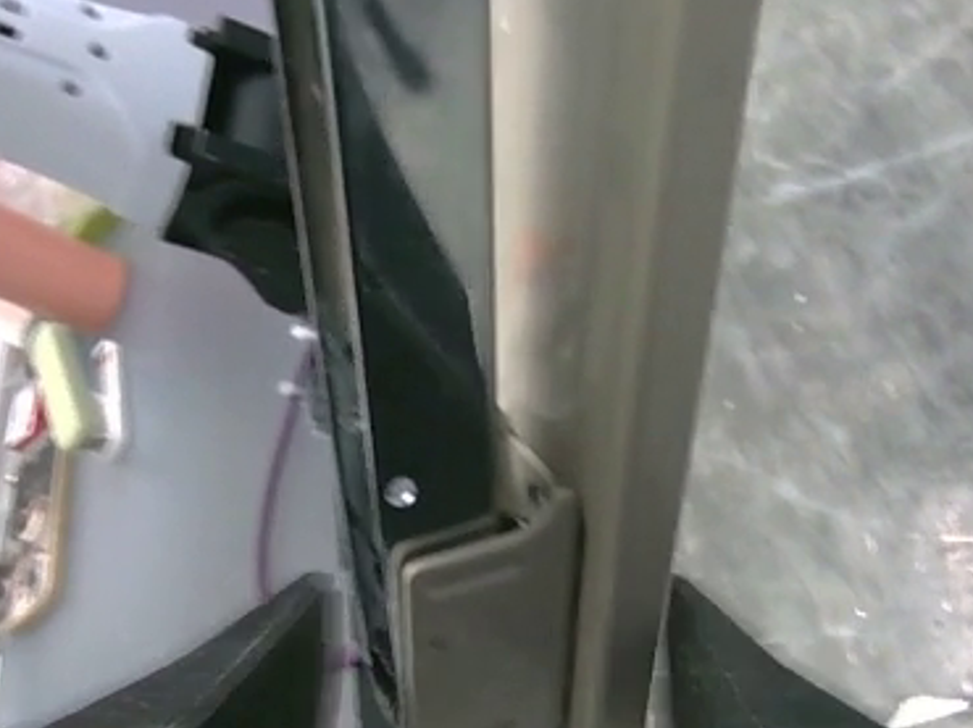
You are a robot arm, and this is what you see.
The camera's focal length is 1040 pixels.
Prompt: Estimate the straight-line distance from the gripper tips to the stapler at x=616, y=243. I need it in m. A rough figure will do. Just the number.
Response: 0.07

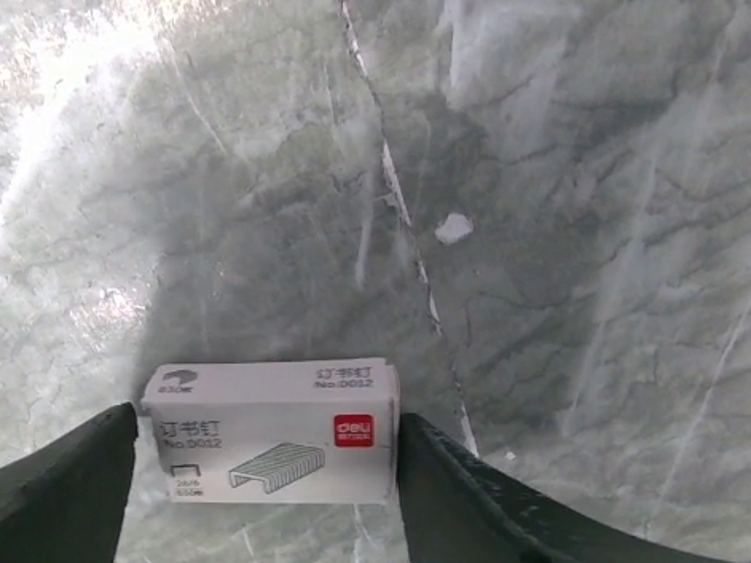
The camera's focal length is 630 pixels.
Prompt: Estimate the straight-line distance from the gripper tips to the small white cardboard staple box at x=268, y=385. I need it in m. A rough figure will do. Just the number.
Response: 0.02

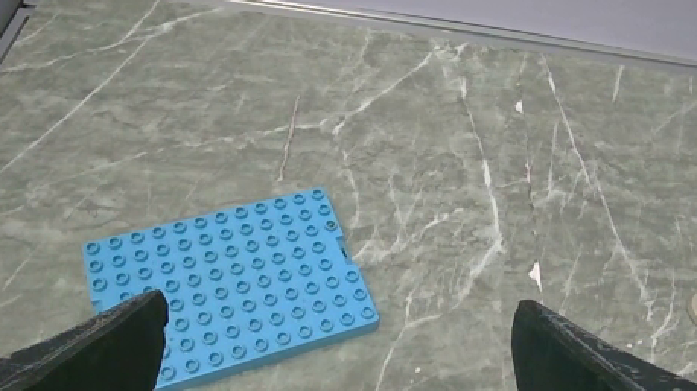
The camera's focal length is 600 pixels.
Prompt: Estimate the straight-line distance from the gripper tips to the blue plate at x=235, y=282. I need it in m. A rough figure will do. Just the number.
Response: 0.30

